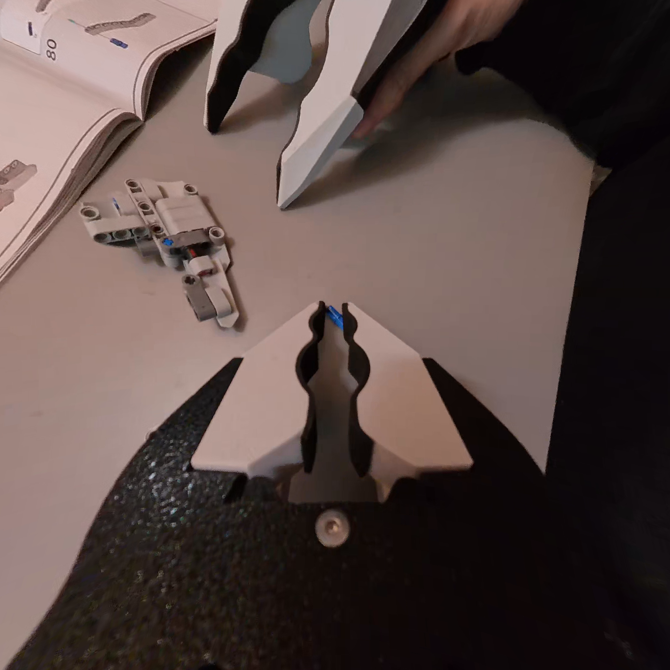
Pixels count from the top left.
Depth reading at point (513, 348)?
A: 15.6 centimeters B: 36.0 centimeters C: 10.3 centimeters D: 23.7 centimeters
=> A
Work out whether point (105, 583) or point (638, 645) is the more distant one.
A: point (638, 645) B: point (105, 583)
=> A
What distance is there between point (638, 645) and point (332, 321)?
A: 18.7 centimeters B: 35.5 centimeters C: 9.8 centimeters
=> A
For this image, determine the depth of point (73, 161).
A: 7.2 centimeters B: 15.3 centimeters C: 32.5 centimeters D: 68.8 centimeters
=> B
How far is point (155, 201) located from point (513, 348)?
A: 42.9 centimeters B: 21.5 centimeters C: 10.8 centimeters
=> B
